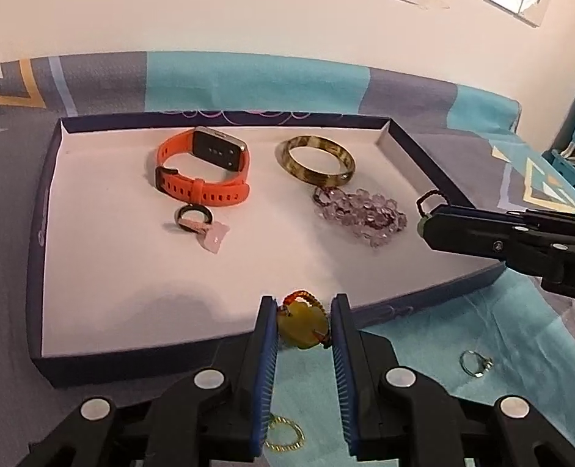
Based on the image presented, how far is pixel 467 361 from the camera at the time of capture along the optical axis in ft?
0.67

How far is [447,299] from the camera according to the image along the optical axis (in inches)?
9.03

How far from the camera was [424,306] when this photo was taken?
220 mm

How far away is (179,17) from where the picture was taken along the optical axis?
298 millimetres

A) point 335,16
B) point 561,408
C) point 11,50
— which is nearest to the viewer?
point 561,408

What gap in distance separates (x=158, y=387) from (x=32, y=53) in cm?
30.8

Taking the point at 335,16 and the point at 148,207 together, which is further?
the point at 335,16

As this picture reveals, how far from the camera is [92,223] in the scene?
0.684 feet

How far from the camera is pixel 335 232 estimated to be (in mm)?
255

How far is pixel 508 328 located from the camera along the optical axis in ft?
0.75

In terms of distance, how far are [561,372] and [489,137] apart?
0.38m

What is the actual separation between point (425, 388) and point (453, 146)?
394 mm

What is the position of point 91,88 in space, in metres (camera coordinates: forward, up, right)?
(0.289, 0.128, -0.179)

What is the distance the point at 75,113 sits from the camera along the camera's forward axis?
300 mm

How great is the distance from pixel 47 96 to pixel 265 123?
205 mm

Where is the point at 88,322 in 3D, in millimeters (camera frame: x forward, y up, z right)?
(165, -45, -99)

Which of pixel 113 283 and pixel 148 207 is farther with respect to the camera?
pixel 148 207

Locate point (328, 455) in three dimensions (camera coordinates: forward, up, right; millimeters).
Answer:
(151, -103, 18)

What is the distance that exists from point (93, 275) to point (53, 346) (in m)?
0.05

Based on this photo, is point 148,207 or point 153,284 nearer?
point 153,284

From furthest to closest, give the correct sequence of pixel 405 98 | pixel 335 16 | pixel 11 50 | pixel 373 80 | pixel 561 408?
1. pixel 405 98
2. pixel 373 80
3. pixel 335 16
4. pixel 11 50
5. pixel 561 408

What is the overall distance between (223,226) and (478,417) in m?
0.18

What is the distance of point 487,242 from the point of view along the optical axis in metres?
0.16
